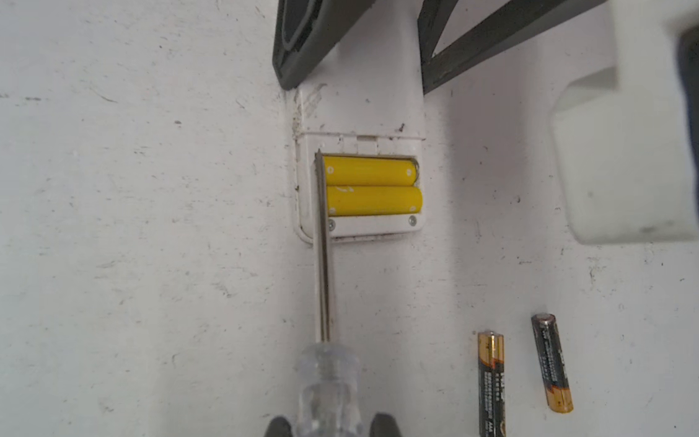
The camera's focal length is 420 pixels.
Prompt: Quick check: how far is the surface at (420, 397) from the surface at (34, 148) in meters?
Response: 0.162 metres.

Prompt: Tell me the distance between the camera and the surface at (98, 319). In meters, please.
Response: 0.120 metres.

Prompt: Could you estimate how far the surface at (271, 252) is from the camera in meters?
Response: 0.149 metres.

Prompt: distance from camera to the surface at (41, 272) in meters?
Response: 0.114 metres.

